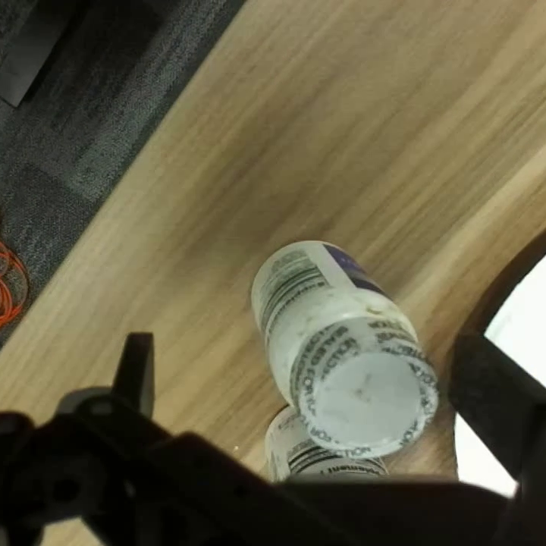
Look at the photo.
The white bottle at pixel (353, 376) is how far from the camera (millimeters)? 151
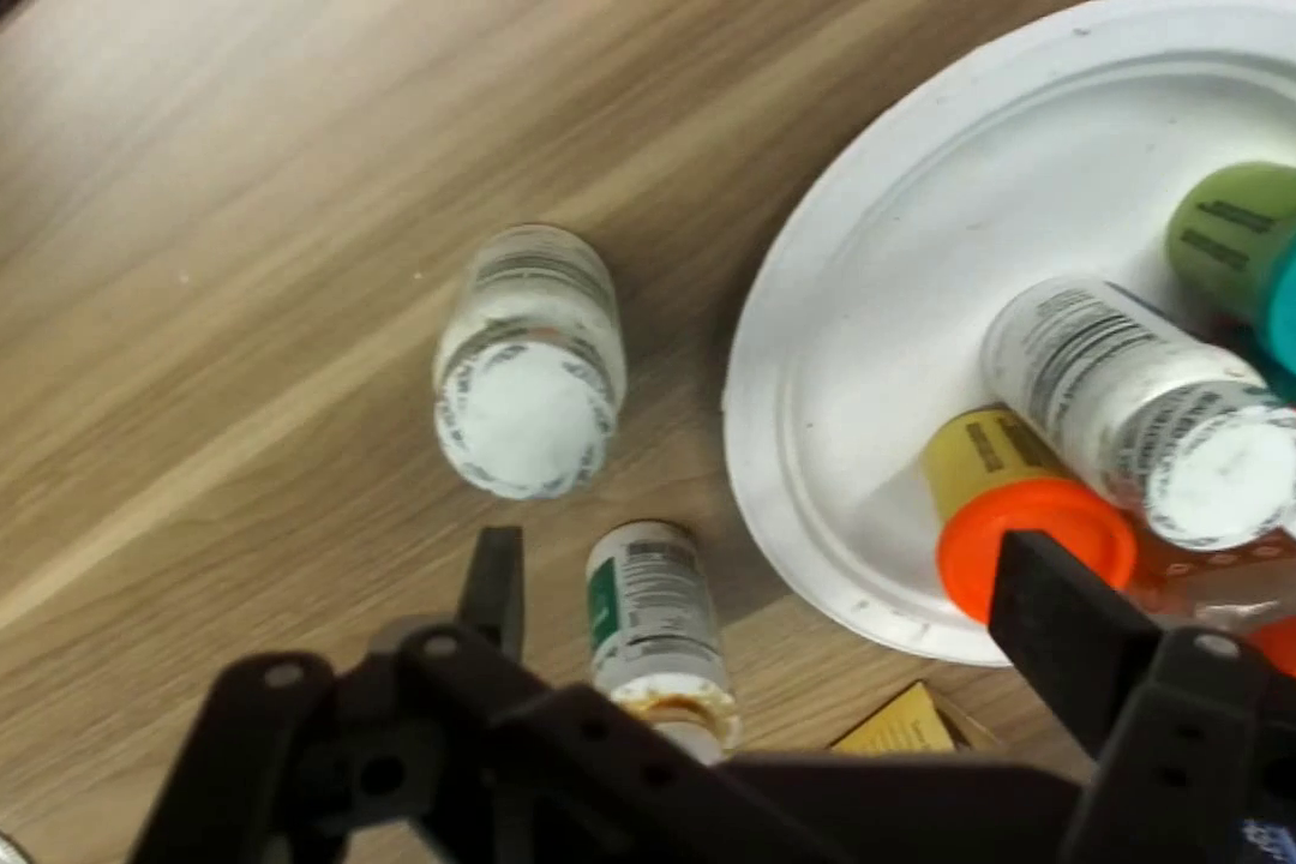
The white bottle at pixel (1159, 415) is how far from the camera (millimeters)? 206
